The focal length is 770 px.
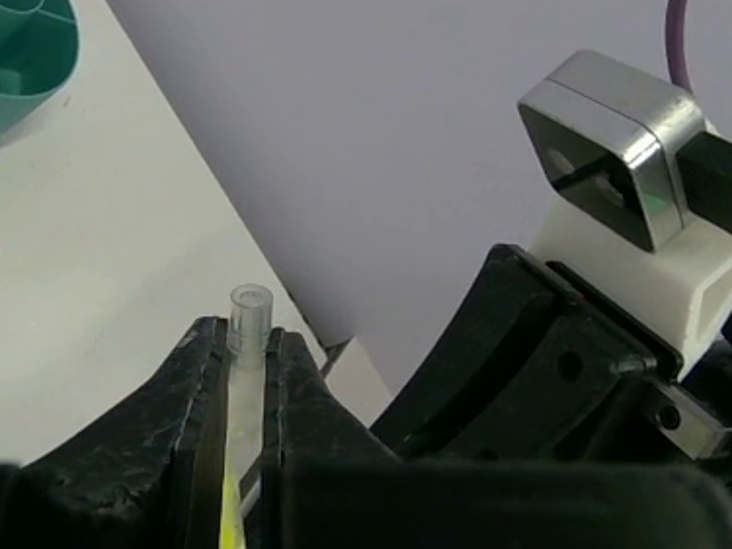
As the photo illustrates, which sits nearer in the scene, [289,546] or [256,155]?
[289,546]

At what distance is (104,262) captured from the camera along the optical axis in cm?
57.3

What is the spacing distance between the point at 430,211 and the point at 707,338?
0.540 metres

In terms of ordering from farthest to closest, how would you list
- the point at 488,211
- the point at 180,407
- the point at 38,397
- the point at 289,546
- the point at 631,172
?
the point at 488,211 > the point at 38,397 > the point at 631,172 > the point at 180,407 > the point at 289,546

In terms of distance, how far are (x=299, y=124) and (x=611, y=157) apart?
57.7 cm

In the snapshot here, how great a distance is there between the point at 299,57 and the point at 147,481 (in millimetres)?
674

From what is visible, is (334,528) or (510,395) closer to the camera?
(334,528)

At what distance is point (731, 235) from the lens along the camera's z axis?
20.0 centimetres

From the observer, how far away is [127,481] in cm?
7.3

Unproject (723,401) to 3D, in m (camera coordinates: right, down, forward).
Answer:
(0.109, 0.039, 0.249)

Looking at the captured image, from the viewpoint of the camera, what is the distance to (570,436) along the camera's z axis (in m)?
0.202

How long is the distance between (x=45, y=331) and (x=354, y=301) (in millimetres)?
361

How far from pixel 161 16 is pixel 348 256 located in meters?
0.302

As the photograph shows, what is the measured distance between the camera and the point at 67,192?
566mm

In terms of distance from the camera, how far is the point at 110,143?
627mm

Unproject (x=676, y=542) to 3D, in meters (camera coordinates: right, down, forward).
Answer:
(0.013, 0.011, 0.035)

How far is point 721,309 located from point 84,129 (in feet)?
1.739

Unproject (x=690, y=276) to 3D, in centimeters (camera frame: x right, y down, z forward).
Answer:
(8.0, 0.0, 19.9)

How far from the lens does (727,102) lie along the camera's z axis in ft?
2.001

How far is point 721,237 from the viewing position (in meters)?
0.201

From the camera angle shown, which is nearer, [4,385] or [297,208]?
[4,385]

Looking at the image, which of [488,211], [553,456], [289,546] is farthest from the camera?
[488,211]

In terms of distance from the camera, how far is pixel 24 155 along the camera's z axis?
0.544 metres
